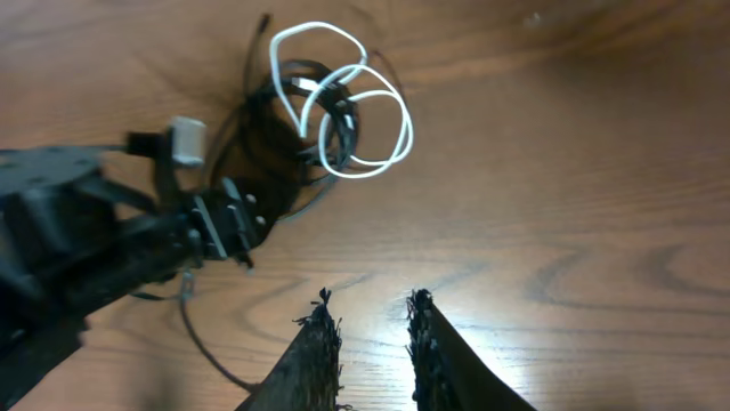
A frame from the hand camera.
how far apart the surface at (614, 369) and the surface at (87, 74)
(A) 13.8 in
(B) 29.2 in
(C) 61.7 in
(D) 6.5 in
B
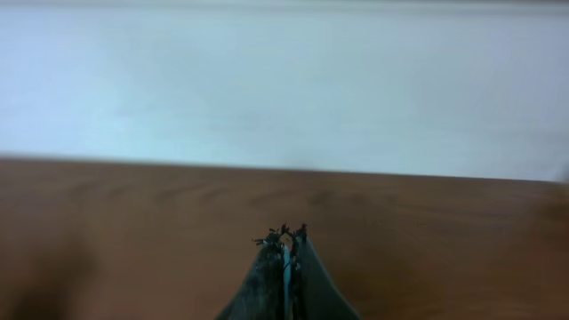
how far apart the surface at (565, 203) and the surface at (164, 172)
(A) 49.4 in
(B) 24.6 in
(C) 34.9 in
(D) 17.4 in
C
